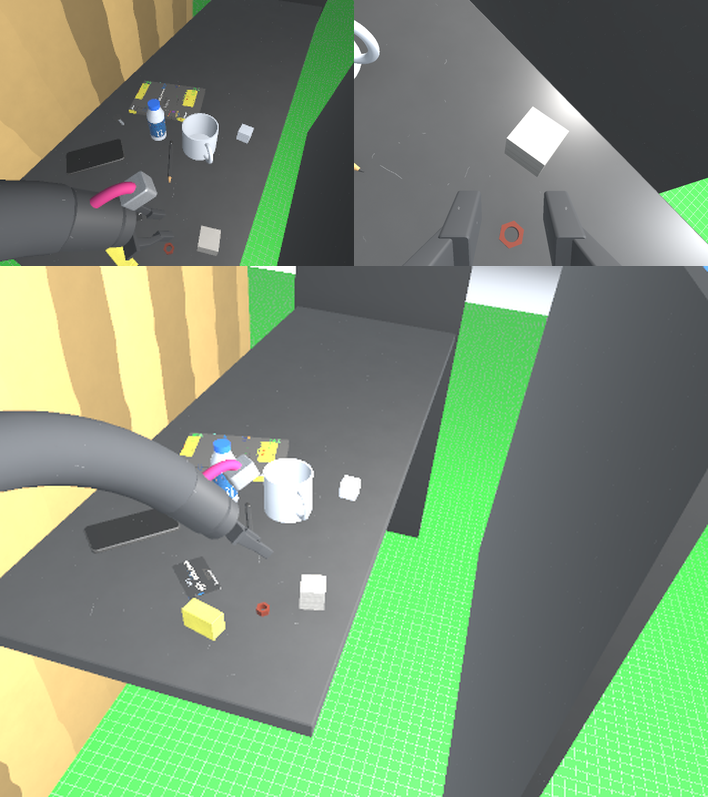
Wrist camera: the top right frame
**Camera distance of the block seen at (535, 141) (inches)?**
8.8

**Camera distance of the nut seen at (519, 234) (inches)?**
8.7

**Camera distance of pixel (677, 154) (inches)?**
23.7

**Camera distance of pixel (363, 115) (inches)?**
10.0

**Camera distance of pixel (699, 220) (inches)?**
47.3

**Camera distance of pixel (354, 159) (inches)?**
9.2

